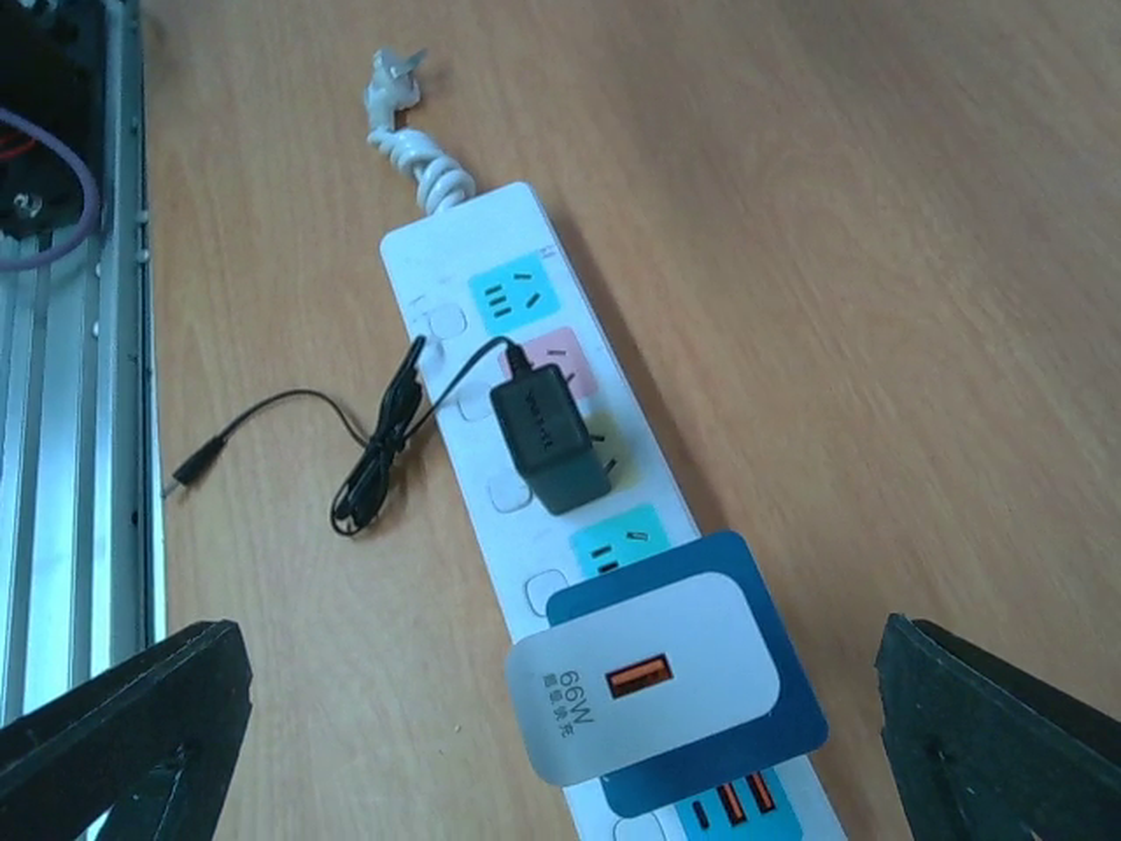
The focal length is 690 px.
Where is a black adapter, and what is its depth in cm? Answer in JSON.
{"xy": [543, 428], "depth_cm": 22.3}
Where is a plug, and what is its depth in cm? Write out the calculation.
Position in the image: (391, 91)
Edge pixels: (368, 85), (420, 93)
Size in pixels = sqrt((420 - 368)^2 + (93 - 85)^2) = 53 px
True size: about 2.9 cm
Depth = focal length * true size / size in pixels = 690 * 2.9 / 53 = 37.8 cm
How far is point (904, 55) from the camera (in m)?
0.365
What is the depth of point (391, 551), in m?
0.296
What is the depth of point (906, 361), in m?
0.298
